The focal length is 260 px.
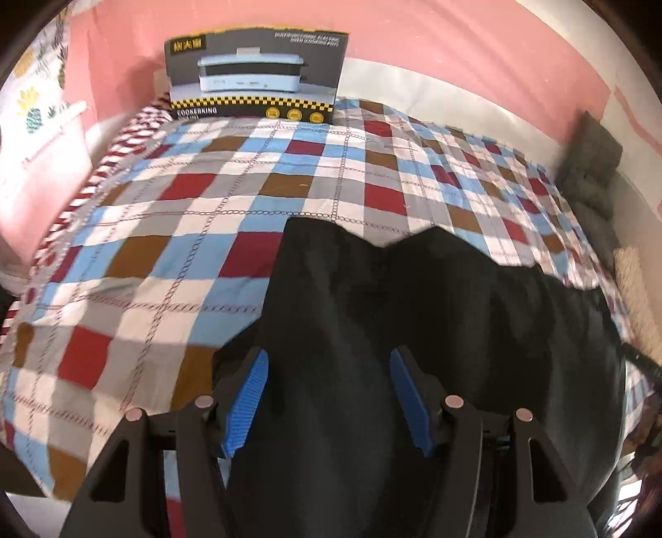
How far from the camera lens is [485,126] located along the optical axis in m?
0.630

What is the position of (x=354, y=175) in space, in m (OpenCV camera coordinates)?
(0.047, -0.192, 0.416)

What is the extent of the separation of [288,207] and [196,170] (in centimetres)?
18.7

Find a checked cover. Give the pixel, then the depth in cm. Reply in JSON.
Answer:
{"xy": [206, 215], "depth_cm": 30.1}

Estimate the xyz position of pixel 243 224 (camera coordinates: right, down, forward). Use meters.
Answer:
(-0.106, -0.077, 0.302)

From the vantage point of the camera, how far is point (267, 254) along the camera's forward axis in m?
0.280

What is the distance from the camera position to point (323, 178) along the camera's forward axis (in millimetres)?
395

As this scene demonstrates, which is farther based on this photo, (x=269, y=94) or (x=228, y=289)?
(x=269, y=94)

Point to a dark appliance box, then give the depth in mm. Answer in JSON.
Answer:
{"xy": [257, 74], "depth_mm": 402}

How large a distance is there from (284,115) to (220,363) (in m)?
0.560

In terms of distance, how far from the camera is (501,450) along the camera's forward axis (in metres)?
0.055

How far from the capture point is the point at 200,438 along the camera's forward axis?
55mm

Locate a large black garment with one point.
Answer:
[435, 314]

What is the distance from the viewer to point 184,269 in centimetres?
24.9

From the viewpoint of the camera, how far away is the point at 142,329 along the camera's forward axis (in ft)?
0.650

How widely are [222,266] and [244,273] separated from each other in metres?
0.028

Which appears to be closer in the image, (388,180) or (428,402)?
(428,402)

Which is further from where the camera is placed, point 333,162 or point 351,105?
point 351,105

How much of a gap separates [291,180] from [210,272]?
8.11 inches

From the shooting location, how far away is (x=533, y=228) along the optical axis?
46.3 centimetres
